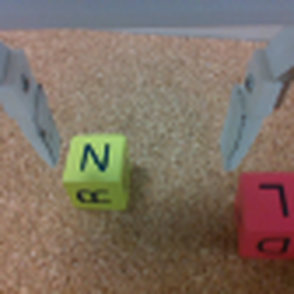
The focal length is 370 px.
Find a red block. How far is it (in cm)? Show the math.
Pixel: (267, 215)
Endpoints: (264, 173), (264, 257)
Apparent size = 257 − 173 = 84 px
Actual size ≈ 4.6 cm
Depth = focal length × actual size / apparent size = 370 × 4.6 / 84 = 20.3 cm
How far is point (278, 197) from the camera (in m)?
0.201
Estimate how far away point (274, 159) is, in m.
0.256
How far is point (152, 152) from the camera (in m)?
0.268
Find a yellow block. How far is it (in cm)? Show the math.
Pixel: (99, 173)
Endpoints: (96, 134), (96, 208)
Apparent size = 208 − 134 = 74 px
Actual size ≈ 4.6 cm
Depth = focal length × actual size / apparent size = 370 × 4.6 / 74 = 23.0 cm
